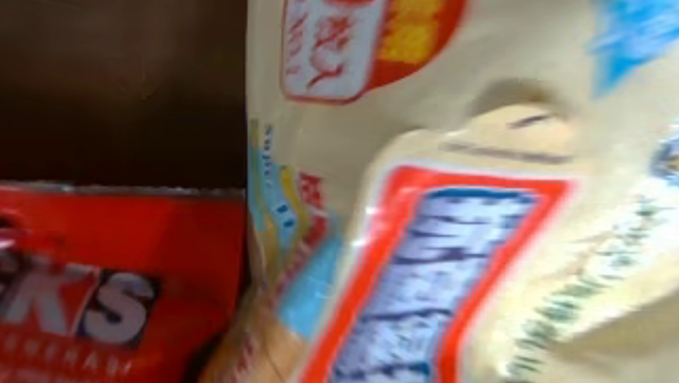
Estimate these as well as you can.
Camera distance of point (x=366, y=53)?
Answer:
approx. 147 millimetres
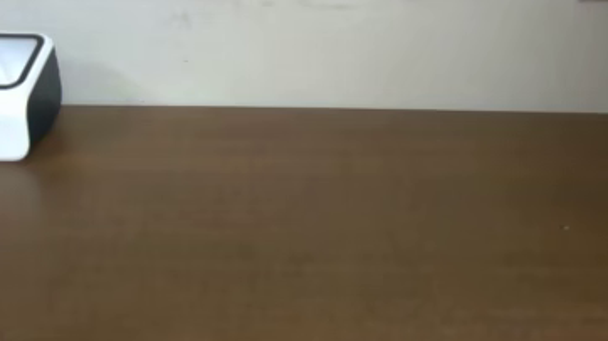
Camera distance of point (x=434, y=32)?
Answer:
approx. 608 millimetres
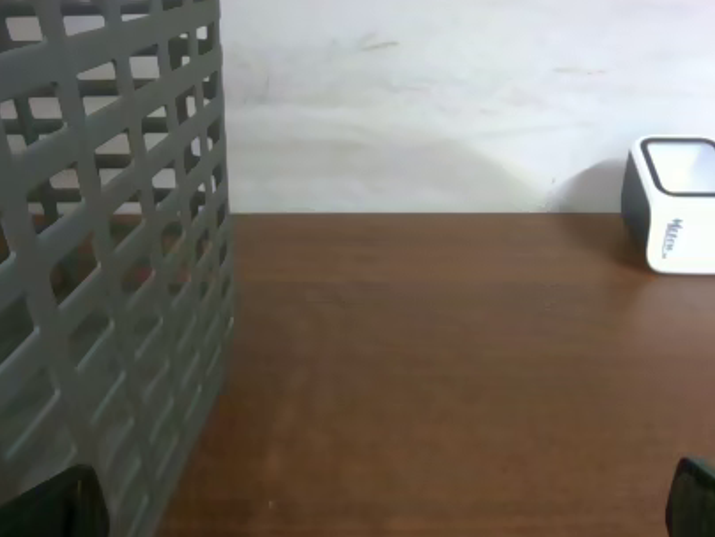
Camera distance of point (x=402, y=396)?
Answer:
approx. 367 millimetres
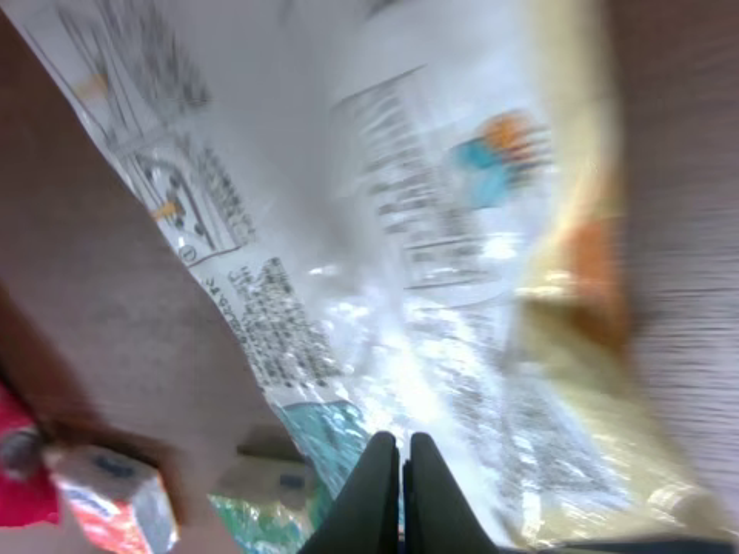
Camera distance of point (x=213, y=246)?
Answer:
approx. 182 millimetres
